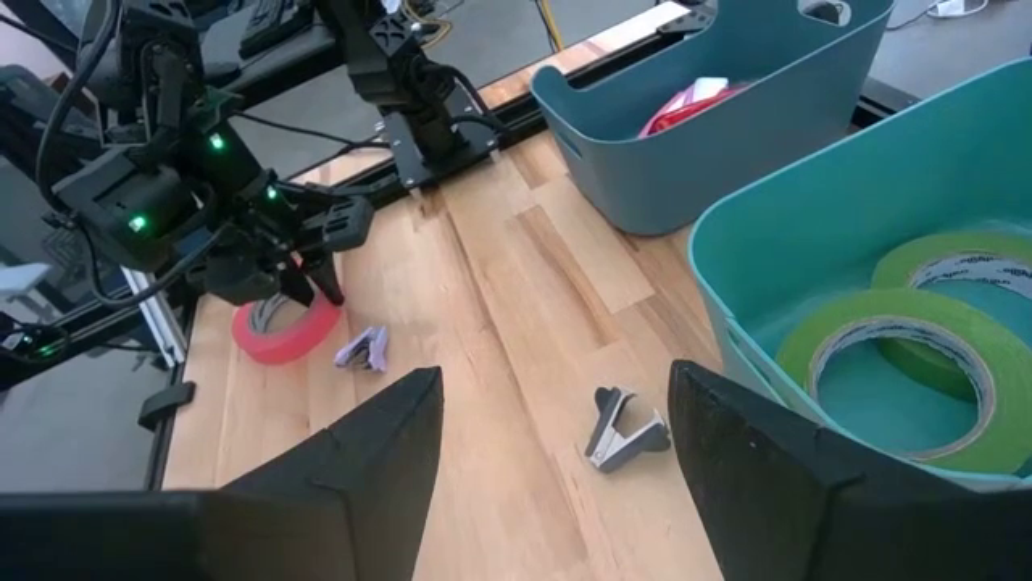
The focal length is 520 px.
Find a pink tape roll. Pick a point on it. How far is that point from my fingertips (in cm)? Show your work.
Where the fingertips would meet: pixel (562, 382), depth ≈ 10.9 cm
Pink tape roll: pixel (284, 346), depth ≈ 51.2 cm
Ahead = object depth - fingertip depth = 51.2 - 10.9 = 40.3 cm
Right of the fingertips ≈ -23.3 cm
Down from the fingertips ≈ 3.3 cm
Total distance = sqrt(ahead^2 + right^2 + down^2) = sqrt(40.3^2 + (-23.3)^2 + 3.3^2) = 46.7 cm
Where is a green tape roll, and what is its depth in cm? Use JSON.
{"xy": [900, 313], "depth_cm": 30.2}
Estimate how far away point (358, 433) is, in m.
0.072
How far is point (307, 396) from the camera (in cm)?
48.2
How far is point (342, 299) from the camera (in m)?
0.541
